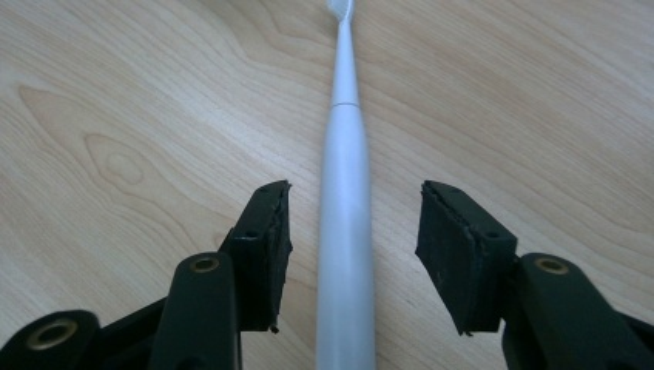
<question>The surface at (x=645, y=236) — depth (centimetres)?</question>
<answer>It's about 16.4 cm away.</answer>
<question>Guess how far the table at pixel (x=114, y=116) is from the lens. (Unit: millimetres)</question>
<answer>The depth is 192 mm.</answer>
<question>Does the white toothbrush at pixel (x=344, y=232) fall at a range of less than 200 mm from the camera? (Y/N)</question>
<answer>Y</answer>
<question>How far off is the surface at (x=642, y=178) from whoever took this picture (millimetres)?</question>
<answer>172 mm.</answer>
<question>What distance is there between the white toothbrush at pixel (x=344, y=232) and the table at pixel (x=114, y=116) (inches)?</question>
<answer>Straight line: 5.9 in.</answer>
